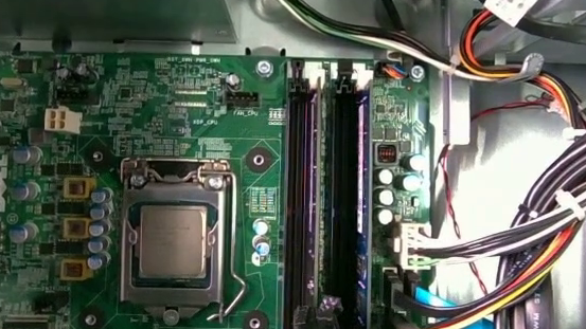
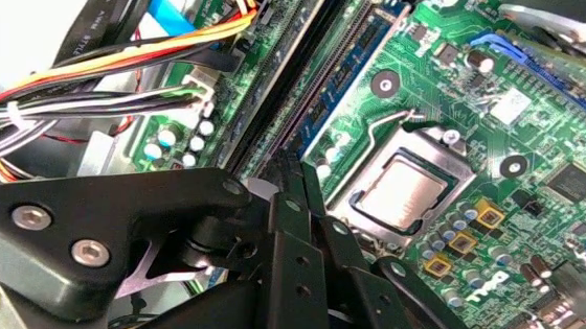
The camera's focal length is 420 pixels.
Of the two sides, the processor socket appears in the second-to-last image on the left.
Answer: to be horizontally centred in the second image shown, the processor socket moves left.
